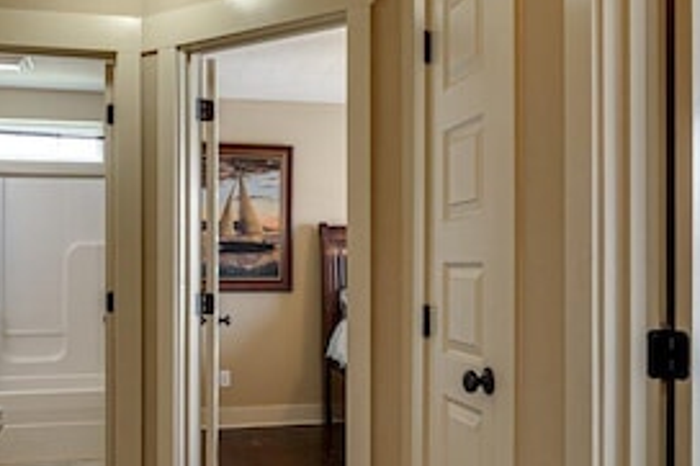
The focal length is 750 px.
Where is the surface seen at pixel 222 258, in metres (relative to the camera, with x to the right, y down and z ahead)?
(-0.94, 0.20, 5.56)

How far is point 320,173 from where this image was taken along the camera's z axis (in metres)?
5.82

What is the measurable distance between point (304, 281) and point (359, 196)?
330 centimetres

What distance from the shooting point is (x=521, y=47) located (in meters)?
1.69

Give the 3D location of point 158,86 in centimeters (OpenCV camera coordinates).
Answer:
(-77, -58, 306)

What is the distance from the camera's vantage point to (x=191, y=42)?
2960mm

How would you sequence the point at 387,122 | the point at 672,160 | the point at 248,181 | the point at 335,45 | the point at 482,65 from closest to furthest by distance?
the point at 672,160 < the point at 482,65 < the point at 387,122 < the point at 335,45 < the point at 248,181

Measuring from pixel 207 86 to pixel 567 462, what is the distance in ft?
7.34

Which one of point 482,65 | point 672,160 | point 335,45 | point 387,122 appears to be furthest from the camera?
point 335,45

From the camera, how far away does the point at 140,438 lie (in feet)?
9.87

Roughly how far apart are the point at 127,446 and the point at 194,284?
0.71 m

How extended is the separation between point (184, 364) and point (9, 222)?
2.84 m

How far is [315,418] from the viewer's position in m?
5.64

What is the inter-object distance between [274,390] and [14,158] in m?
2.45

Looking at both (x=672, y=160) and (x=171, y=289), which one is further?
(x=171, y=289)

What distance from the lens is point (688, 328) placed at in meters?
1.32

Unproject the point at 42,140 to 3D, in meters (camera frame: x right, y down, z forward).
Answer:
(-2.14, -0.63, 5.27)

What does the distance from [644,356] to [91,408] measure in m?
4.21

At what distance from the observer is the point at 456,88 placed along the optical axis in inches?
80.4

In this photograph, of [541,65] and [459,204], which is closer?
[541,65]

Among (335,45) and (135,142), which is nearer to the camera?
(135,142)

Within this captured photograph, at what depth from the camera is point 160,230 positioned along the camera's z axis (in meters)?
3.00

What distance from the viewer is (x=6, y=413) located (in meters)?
4.61
